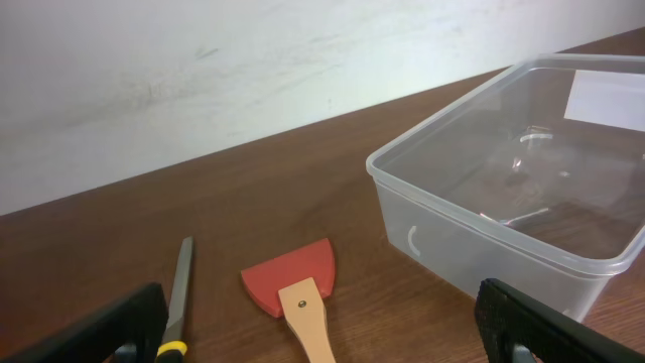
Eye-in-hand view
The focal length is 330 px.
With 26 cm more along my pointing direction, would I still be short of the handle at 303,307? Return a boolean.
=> false
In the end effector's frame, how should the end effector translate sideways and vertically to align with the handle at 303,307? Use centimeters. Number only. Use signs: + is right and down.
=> [-1.7, 14.8]
